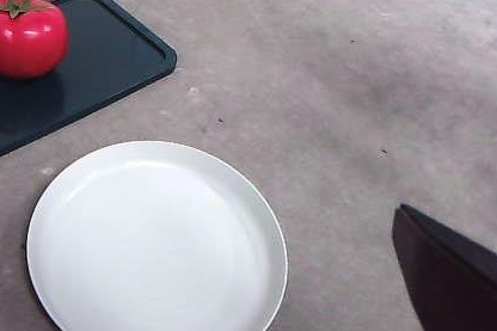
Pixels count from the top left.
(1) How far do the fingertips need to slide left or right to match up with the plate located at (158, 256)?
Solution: Left 2.8 centimetres.
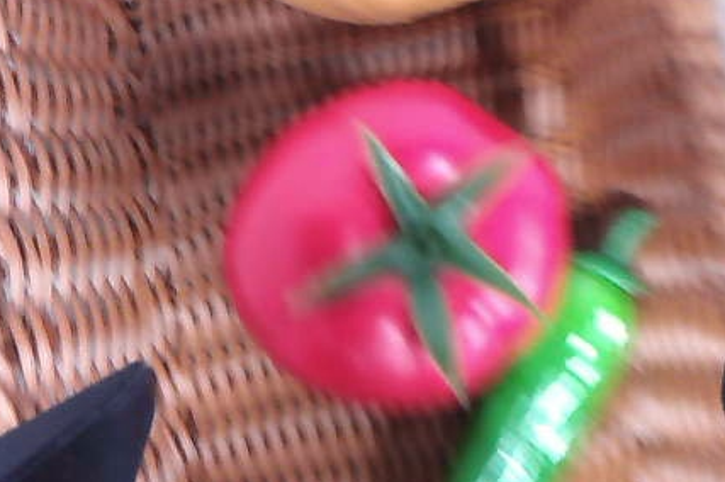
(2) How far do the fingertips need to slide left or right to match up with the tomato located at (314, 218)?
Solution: Left 2.9 centimetres.
